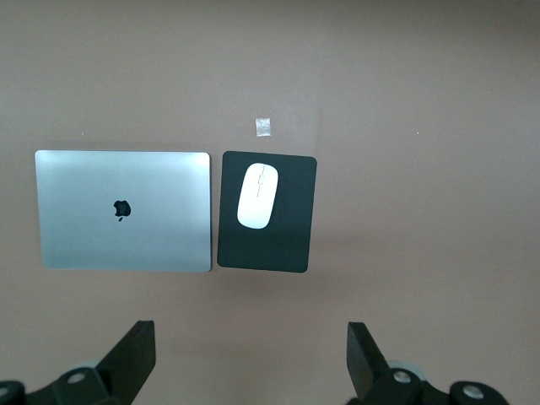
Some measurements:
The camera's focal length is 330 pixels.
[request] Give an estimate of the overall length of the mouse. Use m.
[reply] 0.116 meters
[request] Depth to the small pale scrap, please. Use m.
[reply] 0.557 meters
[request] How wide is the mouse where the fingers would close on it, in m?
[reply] 0.059 meters
